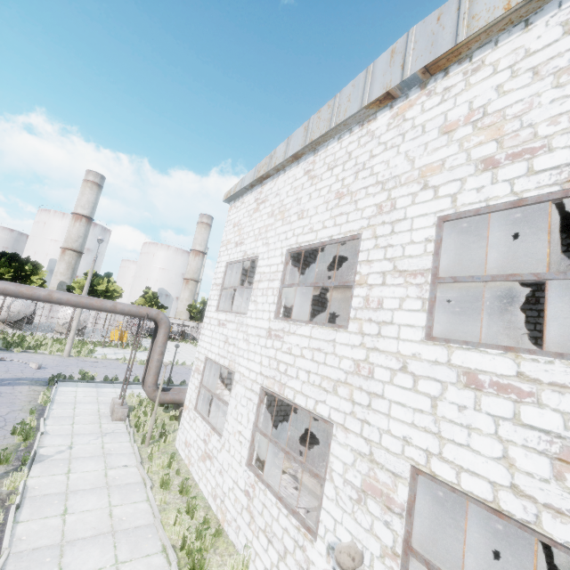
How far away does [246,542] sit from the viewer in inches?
270

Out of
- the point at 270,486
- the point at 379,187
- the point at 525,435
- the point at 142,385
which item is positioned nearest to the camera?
the point at 525,435

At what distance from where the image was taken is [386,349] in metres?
5.07

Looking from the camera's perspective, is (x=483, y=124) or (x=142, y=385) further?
(x=142, y=385)

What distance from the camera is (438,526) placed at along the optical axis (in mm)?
8969

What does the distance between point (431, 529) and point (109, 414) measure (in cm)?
1406

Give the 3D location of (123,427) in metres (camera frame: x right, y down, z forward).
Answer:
(-7.25, 6.37, 12.78)

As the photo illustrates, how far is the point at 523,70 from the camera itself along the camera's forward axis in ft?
14.2

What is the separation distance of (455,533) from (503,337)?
709 cm

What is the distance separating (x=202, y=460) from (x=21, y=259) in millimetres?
51163

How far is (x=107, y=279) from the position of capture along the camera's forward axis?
52.3 metres

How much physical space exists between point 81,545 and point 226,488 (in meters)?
3.37

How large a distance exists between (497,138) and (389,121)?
2.58m

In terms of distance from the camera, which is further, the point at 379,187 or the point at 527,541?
the point at 527,541

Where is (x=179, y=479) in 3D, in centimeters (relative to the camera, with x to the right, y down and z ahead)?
(-356, 656, 960)

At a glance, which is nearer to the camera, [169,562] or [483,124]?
[483,124]

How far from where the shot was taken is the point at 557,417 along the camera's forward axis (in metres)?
3.17

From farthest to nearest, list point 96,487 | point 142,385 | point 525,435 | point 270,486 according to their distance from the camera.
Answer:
point 142,385, point 96,487, point 270,486, point 525,435

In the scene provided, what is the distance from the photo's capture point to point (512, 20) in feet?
15.0

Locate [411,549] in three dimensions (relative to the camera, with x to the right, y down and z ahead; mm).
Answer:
(1799, 3755, 4039)

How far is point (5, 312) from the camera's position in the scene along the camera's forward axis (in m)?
27.5

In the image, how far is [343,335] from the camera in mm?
5961

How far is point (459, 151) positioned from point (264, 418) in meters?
13.4
